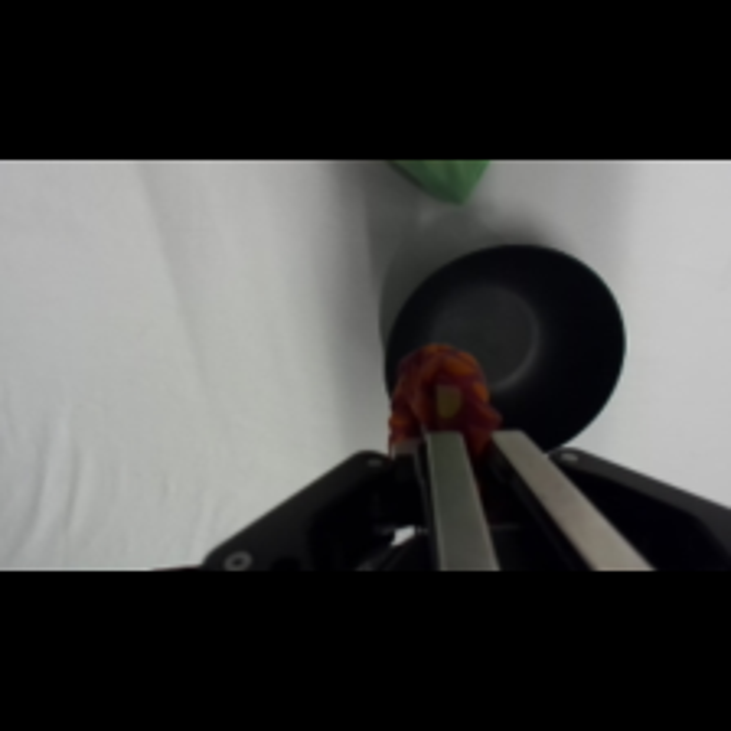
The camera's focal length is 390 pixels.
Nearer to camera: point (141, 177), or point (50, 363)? point (141, 177)
